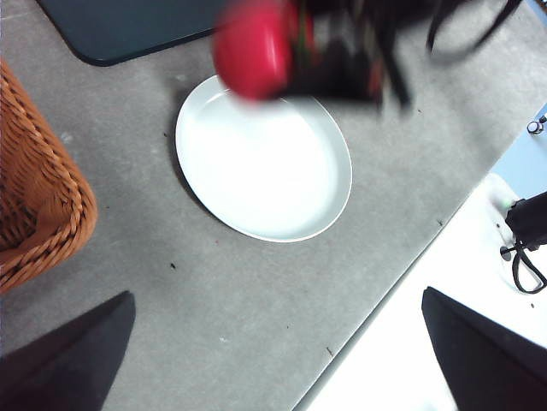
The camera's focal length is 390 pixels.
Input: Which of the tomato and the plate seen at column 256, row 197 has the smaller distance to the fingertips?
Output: tomato
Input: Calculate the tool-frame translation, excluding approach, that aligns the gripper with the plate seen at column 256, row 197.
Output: left: 2.4 cm; down: 5.3 cm
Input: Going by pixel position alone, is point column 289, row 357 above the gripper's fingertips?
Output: no
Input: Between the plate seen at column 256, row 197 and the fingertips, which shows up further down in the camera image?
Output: the fingertips
